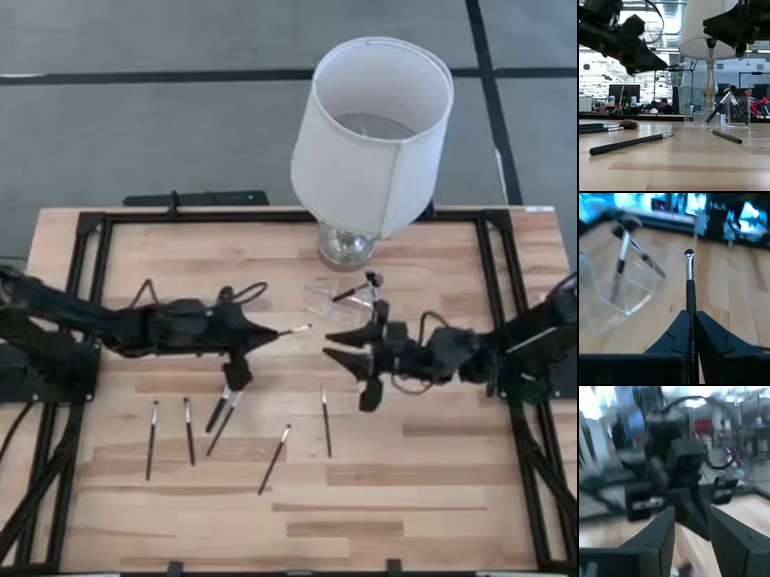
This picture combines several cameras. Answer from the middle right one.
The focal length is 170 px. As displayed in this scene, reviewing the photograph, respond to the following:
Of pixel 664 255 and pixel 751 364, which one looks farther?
pixel 664 255

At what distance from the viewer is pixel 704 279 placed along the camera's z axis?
1.242 feet

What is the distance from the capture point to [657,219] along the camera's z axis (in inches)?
23.63

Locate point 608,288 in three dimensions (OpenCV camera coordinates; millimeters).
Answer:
(-125, 1, 328)

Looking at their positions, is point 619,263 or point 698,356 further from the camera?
point 619,263

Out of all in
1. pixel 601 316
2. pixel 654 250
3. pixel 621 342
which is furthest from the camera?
pixel 654 250

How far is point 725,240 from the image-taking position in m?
0.528

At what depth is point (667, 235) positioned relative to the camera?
0.538 metres

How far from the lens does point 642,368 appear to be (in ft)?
0.118

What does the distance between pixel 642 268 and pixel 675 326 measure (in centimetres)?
32.2

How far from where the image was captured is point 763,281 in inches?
15.51

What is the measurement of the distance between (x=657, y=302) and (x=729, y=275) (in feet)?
0.622

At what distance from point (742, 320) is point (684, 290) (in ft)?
0.394

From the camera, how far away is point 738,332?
0.276 metres

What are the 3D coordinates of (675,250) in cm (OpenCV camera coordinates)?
(0.4, -10.5, 47.0)

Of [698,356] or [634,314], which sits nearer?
[698,356]

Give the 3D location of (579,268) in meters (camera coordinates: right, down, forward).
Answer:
(-0.173, -0.036, 0.316)

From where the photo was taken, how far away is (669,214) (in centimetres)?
65.1

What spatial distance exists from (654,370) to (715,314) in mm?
278

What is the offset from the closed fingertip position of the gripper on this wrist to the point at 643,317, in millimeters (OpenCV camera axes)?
(-63, 27, 174)

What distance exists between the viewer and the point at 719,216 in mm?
495

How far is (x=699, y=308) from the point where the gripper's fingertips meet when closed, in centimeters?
20.4

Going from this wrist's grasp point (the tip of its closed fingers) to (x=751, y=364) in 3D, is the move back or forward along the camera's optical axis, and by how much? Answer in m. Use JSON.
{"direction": "back", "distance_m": 0.069}

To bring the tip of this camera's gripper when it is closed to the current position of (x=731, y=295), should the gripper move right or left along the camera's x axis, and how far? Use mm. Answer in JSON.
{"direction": "right", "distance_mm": 102}

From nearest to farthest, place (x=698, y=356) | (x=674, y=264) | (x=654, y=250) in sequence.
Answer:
(x=698, y=356) → (x=674, y=264) → (x=654, y=250)

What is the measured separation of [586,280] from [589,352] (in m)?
0.147

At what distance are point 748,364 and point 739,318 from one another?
0.278m
